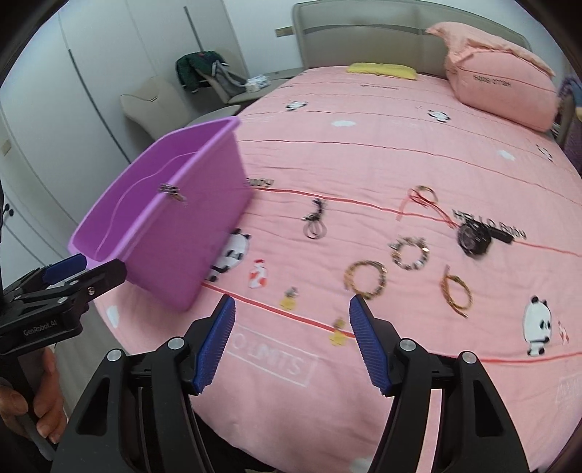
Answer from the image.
Q1. How far from pixel [158, 201] is pixel [369, 190]?
1: 54.7 in
2: 7.8 in
3: 14.9 in
4: 28.5 in
A1. 3: 14.9 in

Q2. What's the distance to pixel [206, 65] from the camera position?
1: 14.1 in
2: 40.8 in
3: 8.3 in
4: 24.0 in
A2. 2: 40.8 in

Q3. I'd like the distance from the camera to pixel [263, 190].
1: 31.2 in
2: 19.1 in
A3. 2: 19.1 in

Q4. Estimate the distance that separates pixel [294, 300] and pixel [420, 351].
1: 40.0 in
2: 79.7 in
3: 10.1 in
4: 20.0 in
A4. 3: 10.1 in

Q5. Next: pixel [442, 244] or pixel [158, 201], which is closer to the camera?
1: pixel [442, 244]
2: pixel [158, 201]
A5. 2: pixel [158, 201]

Q6. How far is pixel [294, 300] from where the picture was taken?
1: 12.5 in
2: 24.7 in
A6. 1: 12.5 in

